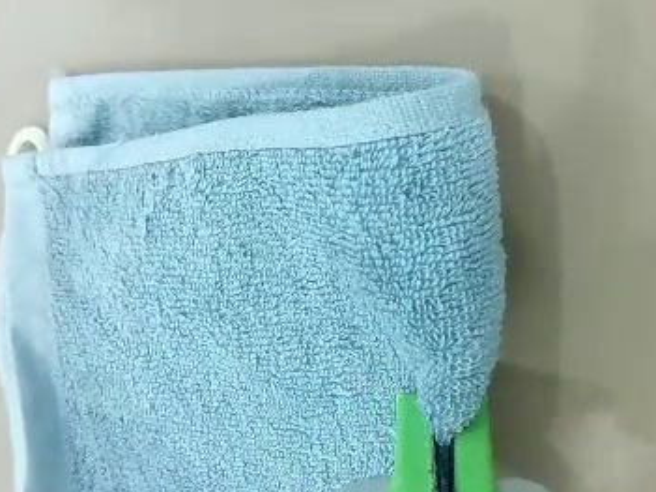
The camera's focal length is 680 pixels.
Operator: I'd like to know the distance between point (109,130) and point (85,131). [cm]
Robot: 1.1 cm
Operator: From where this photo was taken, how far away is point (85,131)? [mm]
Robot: 209 mm
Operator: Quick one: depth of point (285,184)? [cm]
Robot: 14.9 cm
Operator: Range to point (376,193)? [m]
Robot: 0.134 m
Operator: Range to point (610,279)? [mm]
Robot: 139 mm
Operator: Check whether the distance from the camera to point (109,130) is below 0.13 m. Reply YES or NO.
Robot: NO
